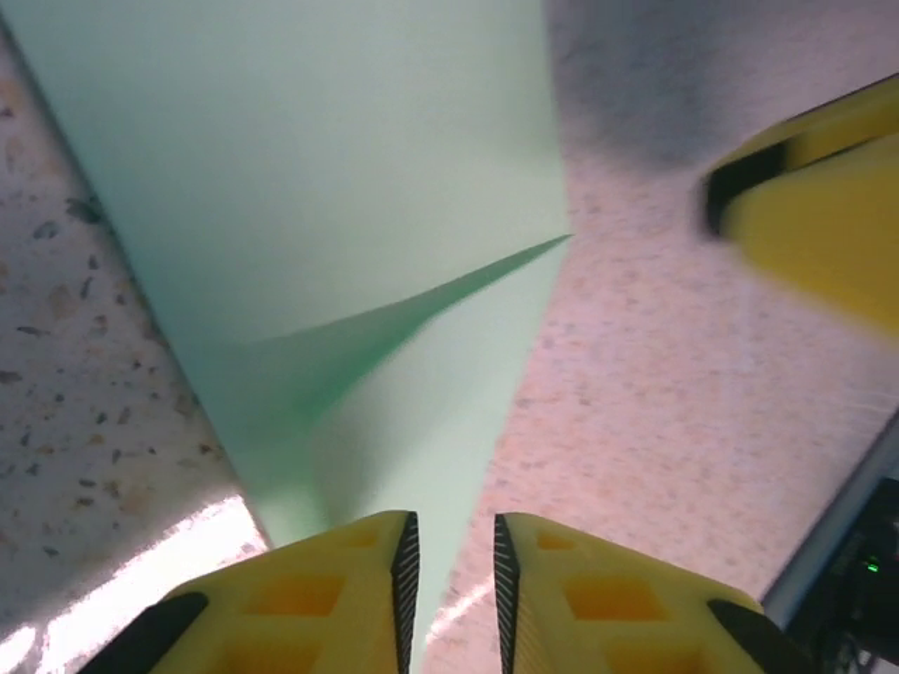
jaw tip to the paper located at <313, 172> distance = 7 cm
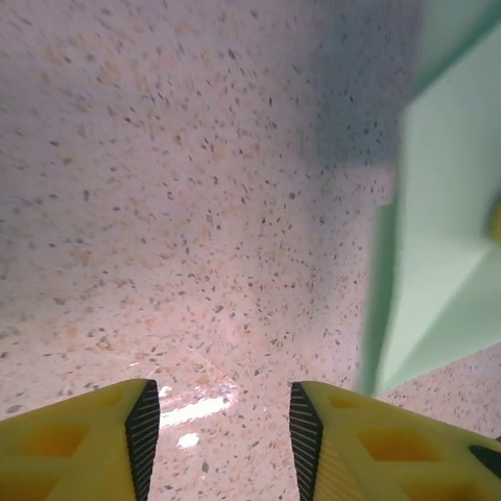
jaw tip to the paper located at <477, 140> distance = 13 cm
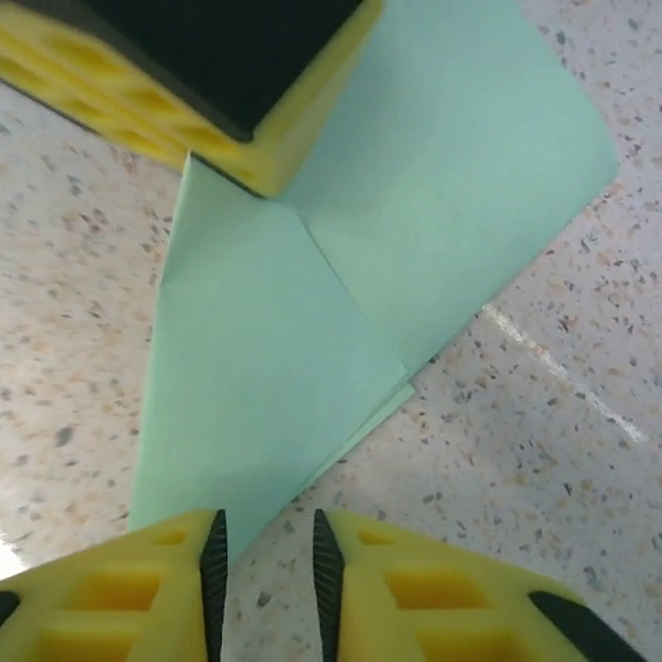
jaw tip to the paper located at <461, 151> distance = 13 cm
